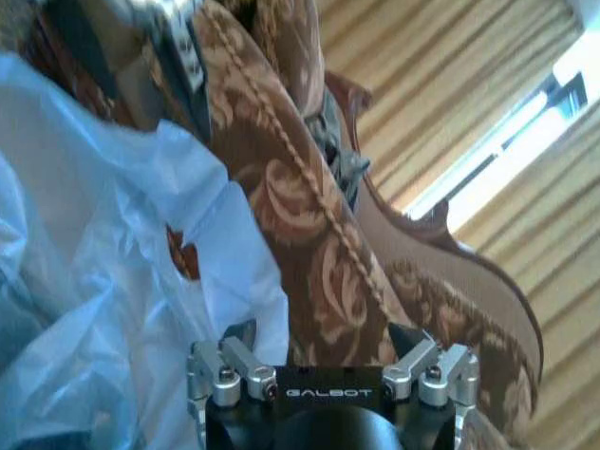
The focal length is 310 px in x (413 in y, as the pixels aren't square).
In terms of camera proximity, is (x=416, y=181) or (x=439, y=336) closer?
(x=439, y=336)

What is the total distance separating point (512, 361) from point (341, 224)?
3.404 feet

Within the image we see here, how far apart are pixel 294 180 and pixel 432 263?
1.089 metres

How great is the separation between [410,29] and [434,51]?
0.696 feet

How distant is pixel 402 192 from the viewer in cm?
213.2

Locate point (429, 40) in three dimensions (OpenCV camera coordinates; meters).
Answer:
(0.950, -1.014, 2.260)

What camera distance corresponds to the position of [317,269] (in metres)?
0.572

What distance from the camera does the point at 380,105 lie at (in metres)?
2.240

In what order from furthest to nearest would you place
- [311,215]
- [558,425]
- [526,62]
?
1. [526,62]
2. [558,425]
3. [311,215]

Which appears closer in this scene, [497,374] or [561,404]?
[497,374]

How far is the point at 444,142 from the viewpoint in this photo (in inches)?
85.04

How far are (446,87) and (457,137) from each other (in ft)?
0.937

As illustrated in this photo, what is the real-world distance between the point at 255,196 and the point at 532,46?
8.339ft

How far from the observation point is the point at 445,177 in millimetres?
2124

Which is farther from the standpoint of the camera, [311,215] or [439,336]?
[439,336]

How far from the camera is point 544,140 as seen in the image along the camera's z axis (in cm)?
209.9

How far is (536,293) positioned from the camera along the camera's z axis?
1.956m

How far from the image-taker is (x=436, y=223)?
1.527 meters

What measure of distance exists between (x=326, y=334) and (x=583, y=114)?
2.567 meters

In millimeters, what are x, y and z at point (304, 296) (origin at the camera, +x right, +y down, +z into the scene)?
(8, 98, 563)

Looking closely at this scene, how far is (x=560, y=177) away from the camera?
2.044 m

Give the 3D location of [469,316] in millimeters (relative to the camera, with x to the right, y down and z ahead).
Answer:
(674, 274, 1213)

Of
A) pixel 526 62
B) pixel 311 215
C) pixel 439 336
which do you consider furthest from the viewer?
pixel 526 62
